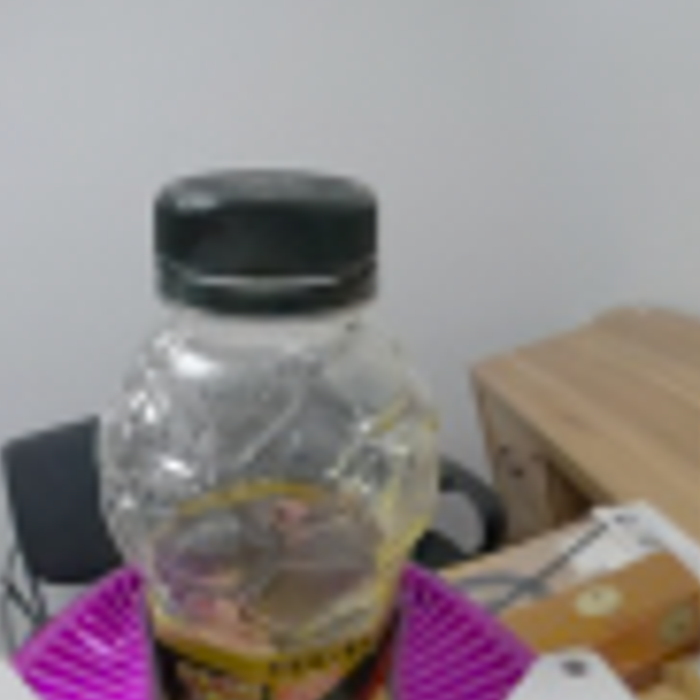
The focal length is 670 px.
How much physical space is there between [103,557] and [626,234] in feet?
4.726

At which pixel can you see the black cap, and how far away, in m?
(265,234), 0.093 m

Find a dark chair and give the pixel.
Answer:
(50, 496)

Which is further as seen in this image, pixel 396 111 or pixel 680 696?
pixel 396 111

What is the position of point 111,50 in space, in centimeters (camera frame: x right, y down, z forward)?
(-61.9, -79.4, 157.4)

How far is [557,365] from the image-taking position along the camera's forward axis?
126.1 cm

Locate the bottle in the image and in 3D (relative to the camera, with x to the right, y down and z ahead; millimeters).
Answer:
[265,526], at (-12, 26, 95)

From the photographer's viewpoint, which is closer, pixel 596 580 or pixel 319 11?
pixel 596 580

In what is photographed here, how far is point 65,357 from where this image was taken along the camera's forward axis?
1.688 m

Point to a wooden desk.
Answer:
(603,403)

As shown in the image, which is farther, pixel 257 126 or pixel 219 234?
pixel 257 126

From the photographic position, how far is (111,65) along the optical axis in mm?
1581

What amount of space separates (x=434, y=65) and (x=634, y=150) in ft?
2.081

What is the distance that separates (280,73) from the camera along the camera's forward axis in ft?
5.348

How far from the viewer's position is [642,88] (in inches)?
45.73

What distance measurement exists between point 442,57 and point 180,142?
0.731m

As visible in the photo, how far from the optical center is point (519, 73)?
1.685 m

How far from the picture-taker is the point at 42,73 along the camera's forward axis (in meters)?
1.563

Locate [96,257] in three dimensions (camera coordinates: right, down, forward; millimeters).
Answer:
(-659, -238, 1657)

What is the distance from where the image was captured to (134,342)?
170.1 centimetres

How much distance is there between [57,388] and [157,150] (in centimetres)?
69.7
